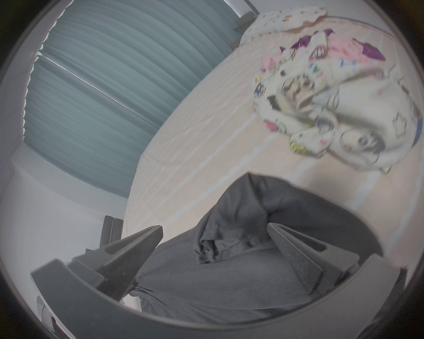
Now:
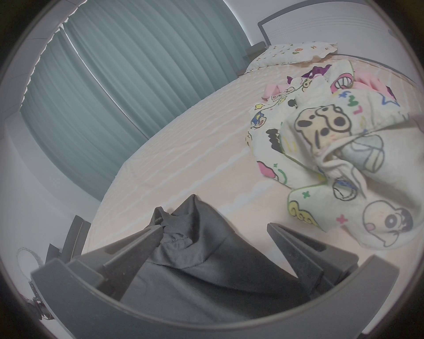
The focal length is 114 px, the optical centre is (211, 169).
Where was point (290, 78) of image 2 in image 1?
[282, 48]
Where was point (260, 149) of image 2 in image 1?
[264, 112]
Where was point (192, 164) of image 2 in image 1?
[212, 135]
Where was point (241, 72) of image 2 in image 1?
[235, 44]
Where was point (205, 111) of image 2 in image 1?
[210, 90]
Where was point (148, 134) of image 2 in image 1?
[157, 124]
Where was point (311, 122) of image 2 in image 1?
[290, 87]
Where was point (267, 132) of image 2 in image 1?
[267, 98]
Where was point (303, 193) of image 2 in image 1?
[299, 135]
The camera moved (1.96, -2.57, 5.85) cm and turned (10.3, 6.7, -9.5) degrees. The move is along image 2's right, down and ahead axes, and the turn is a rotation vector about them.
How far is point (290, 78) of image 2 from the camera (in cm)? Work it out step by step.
Match in image 1: (282, 48)
Lens distortion: too large to triangulate
Estimated depth ~ 23.4 cm
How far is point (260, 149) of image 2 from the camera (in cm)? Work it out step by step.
Match in image 1: (264, 112)
Lens distortion: too large to triangulate
Estimated depth ~ 14.0 cm
